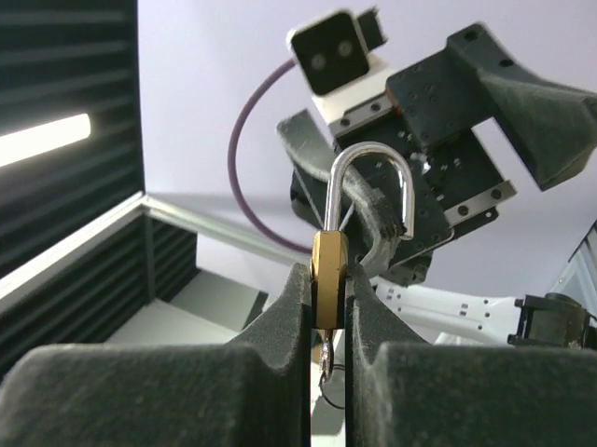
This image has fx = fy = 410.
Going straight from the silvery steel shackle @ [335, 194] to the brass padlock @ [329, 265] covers 32 millimeters.
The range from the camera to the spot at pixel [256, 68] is 749 millimeters.
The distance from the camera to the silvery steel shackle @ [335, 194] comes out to 148 millimeters.
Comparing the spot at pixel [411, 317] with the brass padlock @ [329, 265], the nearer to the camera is the brass padlock @ [329, 265].
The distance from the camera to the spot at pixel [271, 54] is 724 millimeters.
